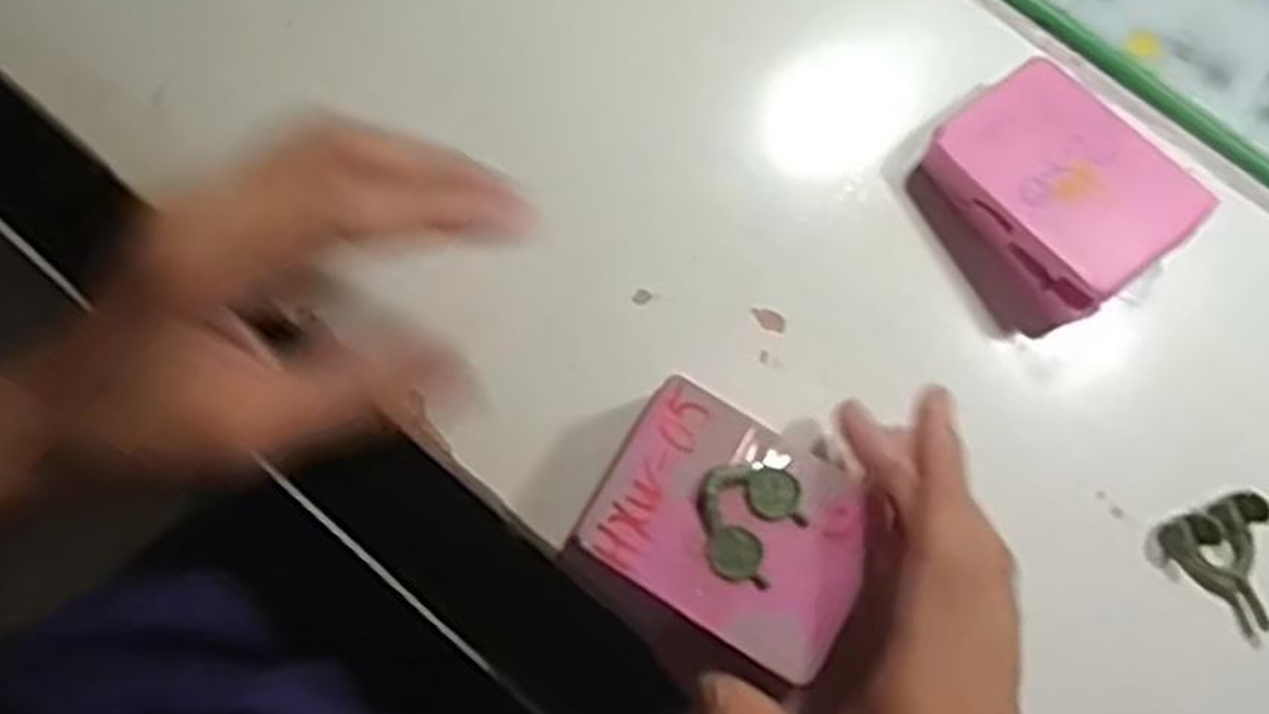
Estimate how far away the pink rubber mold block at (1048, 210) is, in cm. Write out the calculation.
Endpoints: (976, 93), (1129, 286)
Real span ≈ 8.4 cm
Span in pixels = √((1129 − 976)² + (286 − 93)²) = 246 px
Focal length ≈ 1060 px
Depth = focal length × real span ÷ span in pixels = 1060 × 8.4 ÷ 246 = 36.2 cm
